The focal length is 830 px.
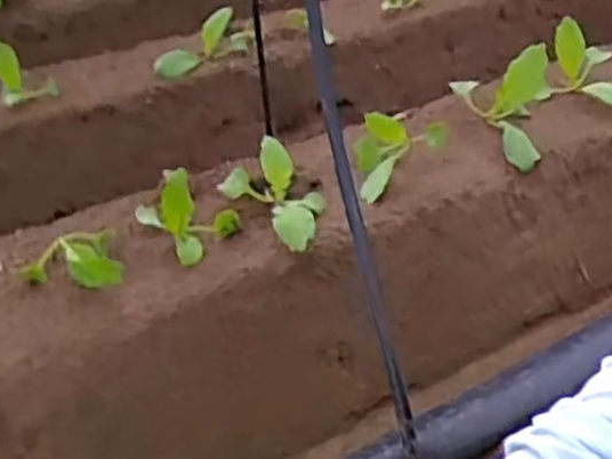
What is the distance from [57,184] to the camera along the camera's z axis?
3.346 ft

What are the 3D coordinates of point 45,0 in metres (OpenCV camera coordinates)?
(-0.456, -0.400, 1.466)

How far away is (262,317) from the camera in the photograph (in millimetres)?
667

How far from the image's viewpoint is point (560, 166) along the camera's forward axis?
0.83 meters

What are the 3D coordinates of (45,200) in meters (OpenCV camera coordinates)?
(-0.316, -0.035, 1.016)

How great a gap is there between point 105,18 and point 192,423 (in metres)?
1.02

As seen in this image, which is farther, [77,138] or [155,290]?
[77,138]

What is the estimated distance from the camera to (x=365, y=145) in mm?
822

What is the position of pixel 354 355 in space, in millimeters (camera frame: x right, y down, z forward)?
(41, 108, 708)

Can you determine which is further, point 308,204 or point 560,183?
point 560,183

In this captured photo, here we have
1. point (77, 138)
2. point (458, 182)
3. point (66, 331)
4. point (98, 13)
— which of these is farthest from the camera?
point (98, 13)

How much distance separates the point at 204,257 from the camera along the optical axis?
688mm

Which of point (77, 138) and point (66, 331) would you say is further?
point (77, 138)

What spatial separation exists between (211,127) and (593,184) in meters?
0.50

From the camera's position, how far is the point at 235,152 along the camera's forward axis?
1.13m

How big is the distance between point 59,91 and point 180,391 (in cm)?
55.7

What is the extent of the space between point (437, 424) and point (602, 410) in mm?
331

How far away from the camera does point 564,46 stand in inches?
36.76

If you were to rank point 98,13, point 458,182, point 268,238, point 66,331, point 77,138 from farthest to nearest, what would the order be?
point 98,13 > point 77,138 > point 458,182 > point 268,238 > point 66,331

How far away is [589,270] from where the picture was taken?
82.8 cm

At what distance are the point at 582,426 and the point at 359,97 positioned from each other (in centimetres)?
91.9

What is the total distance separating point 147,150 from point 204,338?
1.573ft

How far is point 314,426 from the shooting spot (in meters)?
0.69
